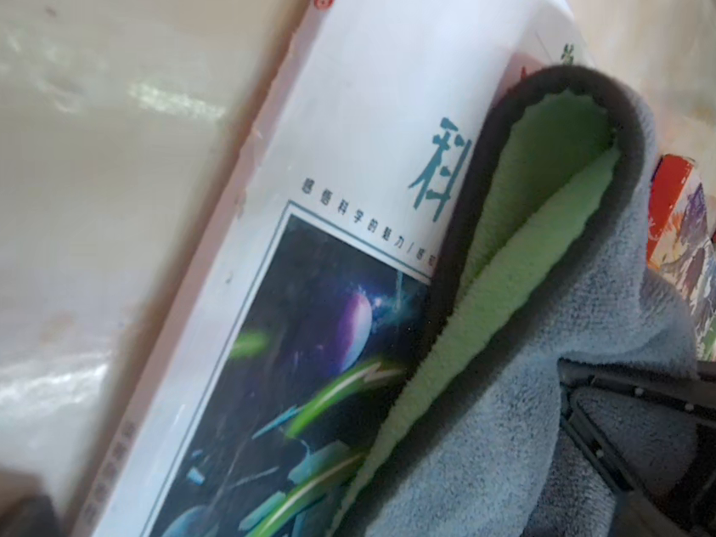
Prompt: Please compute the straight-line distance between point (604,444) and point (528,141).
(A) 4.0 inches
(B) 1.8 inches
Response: (A)

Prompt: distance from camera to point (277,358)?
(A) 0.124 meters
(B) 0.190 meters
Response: (A)

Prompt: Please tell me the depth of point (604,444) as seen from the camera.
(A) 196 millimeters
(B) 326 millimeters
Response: (A)

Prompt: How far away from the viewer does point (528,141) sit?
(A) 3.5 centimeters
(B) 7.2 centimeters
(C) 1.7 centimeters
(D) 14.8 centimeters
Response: (D)

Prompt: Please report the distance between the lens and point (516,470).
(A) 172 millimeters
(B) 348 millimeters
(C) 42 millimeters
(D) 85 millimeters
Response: (A)

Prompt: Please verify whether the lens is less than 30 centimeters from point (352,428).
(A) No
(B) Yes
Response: (B)

